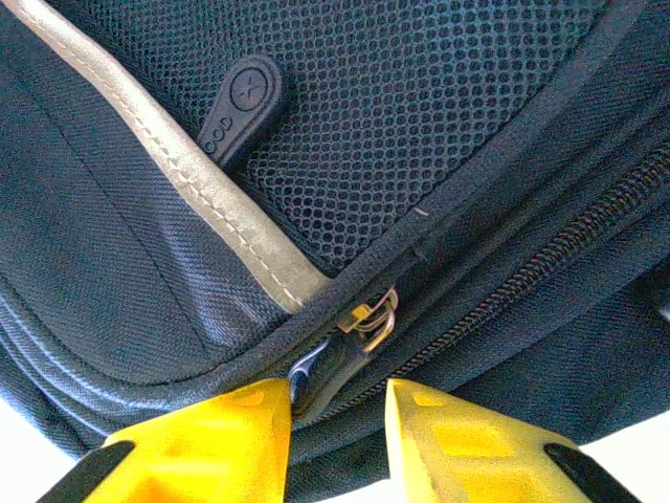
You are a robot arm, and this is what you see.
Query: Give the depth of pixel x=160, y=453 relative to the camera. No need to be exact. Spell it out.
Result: six centimetres
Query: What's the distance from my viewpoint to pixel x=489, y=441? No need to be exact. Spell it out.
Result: seven centimetres
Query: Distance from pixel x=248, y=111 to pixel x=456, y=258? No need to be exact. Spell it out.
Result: five centimetres
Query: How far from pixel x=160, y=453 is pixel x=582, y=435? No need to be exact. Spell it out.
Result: ten centimetres
